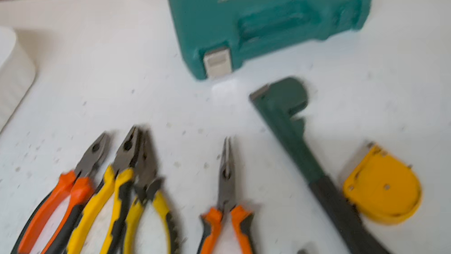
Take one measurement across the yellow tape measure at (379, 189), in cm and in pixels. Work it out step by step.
Actual size ≈ 6.1 cm
Opposite edges: (361, 213), (401, 161)
Apparent size = √((401 - 361)² + (213 - 161)²) = 66 px
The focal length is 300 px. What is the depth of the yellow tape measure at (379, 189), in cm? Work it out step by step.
Distance = focal length · actual size / apparent size = 300 · 6.1 / 66 = 27.7 cm
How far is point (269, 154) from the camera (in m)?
0.336
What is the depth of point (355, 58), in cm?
38.1
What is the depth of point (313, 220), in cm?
29.2
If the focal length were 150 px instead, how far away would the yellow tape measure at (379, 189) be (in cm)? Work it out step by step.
Distance = focal length · actual size / apparent size = 150 · 6.1 / 66 = 13.9 cm
